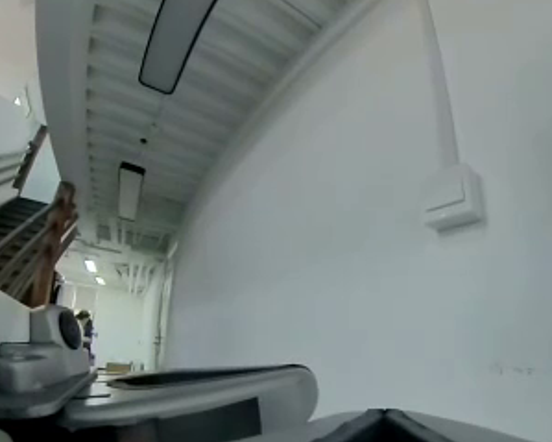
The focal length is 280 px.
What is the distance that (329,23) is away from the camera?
1255 millimetres

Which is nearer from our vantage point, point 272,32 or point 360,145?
point 360,145

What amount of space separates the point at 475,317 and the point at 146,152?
2.761 metres

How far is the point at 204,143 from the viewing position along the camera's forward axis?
237.7 centimetres

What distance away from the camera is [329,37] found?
117.2cm

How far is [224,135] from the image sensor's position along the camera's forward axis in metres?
2.270

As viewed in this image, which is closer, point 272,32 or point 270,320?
point 270,320

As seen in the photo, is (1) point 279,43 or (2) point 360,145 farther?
(1) point 279,43

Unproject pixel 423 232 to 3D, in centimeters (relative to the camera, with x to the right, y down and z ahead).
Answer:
(25.9, 1.4, 45.2)

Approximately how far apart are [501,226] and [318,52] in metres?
1.179

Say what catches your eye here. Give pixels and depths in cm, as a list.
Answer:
- wall box (453, 196): 36.2 cm

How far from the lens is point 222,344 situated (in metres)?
1.260

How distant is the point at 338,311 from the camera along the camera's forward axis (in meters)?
0.605

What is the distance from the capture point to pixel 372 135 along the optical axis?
67.1cm

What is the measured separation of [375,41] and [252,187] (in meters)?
0.811

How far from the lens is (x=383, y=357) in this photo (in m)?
0.454

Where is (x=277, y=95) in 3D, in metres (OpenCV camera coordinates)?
(-0.019, -0.658, 1.504)

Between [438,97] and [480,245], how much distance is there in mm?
347
